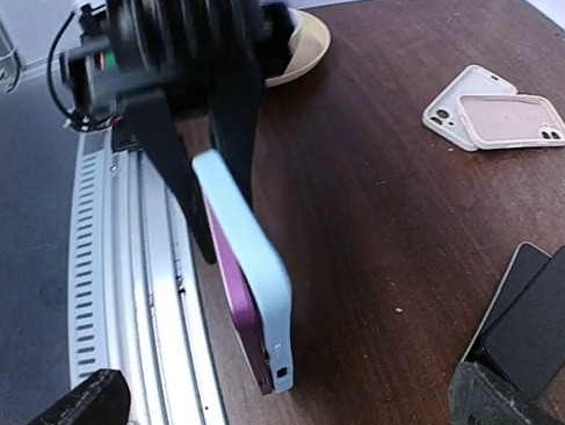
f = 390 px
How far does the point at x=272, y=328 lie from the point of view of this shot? 0.135 metres
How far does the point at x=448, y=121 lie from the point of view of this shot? 0.420 metres
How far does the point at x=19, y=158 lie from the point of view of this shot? 0.445 metres
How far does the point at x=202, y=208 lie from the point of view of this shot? 0.164 metres
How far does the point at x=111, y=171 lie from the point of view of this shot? 0.414 metres
